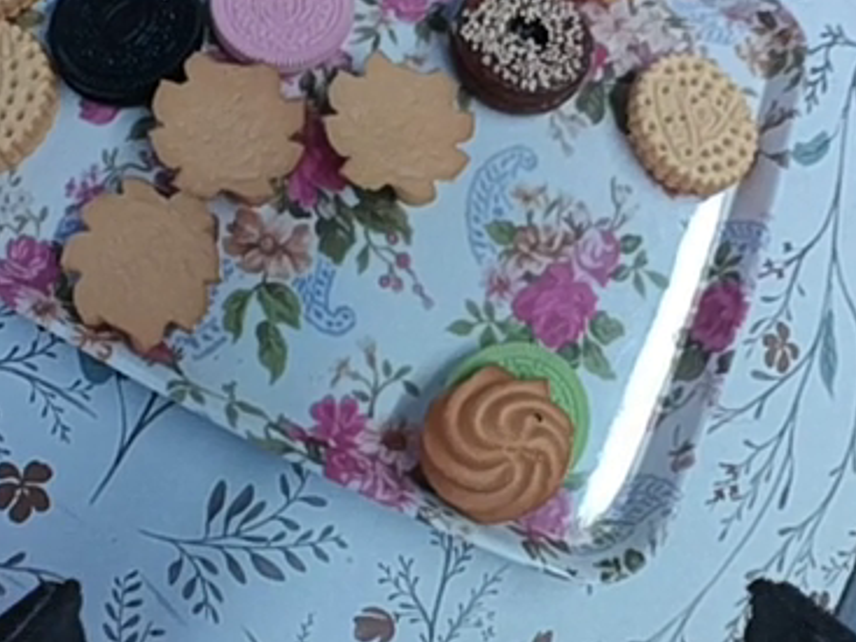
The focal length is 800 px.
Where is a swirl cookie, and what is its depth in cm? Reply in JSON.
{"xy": [495, 442], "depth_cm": 19.6}
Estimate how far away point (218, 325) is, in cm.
21.2
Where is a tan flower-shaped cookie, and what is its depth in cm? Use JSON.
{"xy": [397, 127], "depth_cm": 22.0}
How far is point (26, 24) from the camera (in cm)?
22.2
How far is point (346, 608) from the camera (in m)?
0.202
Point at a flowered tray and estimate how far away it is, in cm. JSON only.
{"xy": [351, 302], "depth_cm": 22.0}
